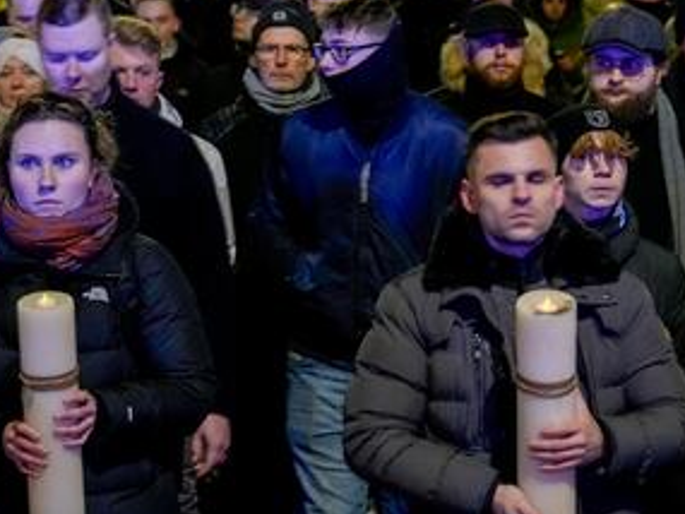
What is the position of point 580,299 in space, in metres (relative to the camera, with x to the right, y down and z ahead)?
(0.49, 0.09, 4.26)

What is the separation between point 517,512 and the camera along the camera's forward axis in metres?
3.98

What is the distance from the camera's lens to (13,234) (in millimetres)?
4648

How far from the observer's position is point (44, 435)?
417 centimetres

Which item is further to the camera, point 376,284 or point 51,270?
point 376,284

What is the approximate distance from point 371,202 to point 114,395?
158 centimetres

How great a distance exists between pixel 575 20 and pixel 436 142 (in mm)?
6203

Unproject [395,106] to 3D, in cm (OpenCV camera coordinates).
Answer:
(16, -44, 601)

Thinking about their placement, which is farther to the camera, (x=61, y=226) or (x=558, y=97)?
(x=558, y=97)

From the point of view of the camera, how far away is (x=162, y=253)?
4.84 metres

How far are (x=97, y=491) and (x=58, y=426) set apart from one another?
0.50m

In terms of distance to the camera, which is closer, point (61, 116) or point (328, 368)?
point (61, 116)

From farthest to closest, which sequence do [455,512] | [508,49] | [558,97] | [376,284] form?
[558,97], [508,49], [376,284], [455,512]

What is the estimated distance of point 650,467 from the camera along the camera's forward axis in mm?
4163

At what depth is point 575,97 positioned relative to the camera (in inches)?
380

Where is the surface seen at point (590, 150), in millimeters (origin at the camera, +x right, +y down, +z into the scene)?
(664, -288, 5503)

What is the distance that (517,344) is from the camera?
3810mm

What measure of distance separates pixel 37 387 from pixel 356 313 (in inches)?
75.6

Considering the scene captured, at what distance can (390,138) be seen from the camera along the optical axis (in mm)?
5977

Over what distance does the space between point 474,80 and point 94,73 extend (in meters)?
2.28

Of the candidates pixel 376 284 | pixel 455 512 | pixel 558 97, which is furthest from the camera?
pixel 558 97

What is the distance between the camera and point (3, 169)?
481cm

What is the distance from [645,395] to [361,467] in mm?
608
